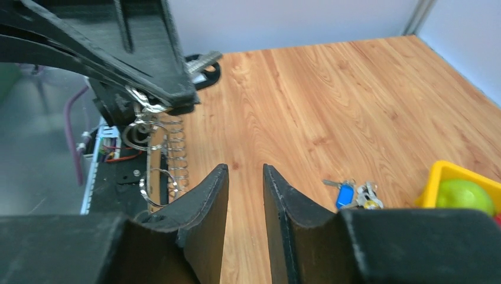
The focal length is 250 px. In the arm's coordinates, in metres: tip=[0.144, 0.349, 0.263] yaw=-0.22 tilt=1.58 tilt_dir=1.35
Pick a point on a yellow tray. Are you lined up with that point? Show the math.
Yellow tray: pixel (446, 171)
Going straight down, the gripper lands at: (237, 274)
Offset right in the picture ≈ 0.309 m
Offset up in the picture ≈ 0.127 m
Picture right, in the arm's axes = (cos(yaw), sin(yaw)) = (cos(-0.22), sin(-0.22)) = (0.976, -0.218)
Picture up, in the arm's axes = (-sin(yaw), cos(yaw)) = (0.218, 0.976)
Move = offset right · picture right + offset up · picture up = 0.309 · (0.976, -0.218) + 0.127 · (0.218, 0.976) = (0.329, 0.057) m
New position = tip + move = (0.144, 0.349) + (0.329, 0.057) = (0.473, 0.406) m
Length of the move = √(0.329² + 0.057²) = 0.334 m
Lined up (within 0.02 m)? 0.334 ≥ 0.02, so no
